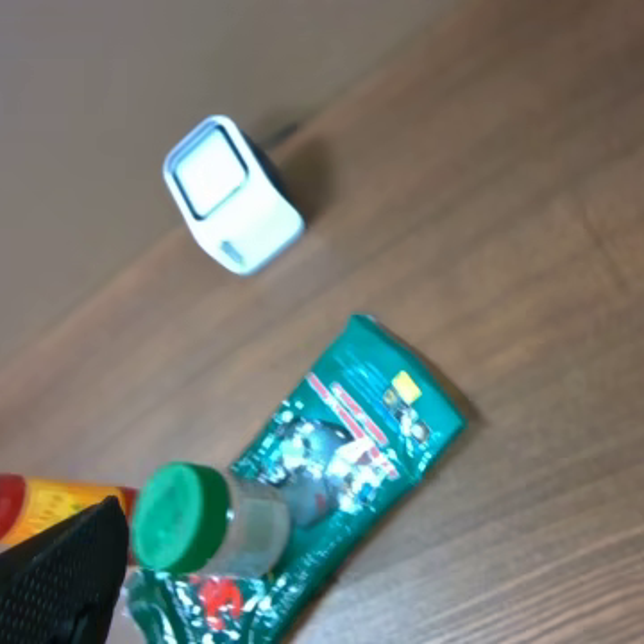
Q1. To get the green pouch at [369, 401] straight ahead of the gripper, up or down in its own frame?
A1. In the gripper's own frame, the vertical direction toward the green pouch at [369, 401] is down.

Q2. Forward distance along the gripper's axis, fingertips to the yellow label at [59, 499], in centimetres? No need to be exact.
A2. 25 cm more.

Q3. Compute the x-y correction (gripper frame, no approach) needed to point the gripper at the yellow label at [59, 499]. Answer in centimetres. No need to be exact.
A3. Shift 25 cm to the left and 21 cm down.

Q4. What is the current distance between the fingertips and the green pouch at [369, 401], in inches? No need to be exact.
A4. Close to 12 in.

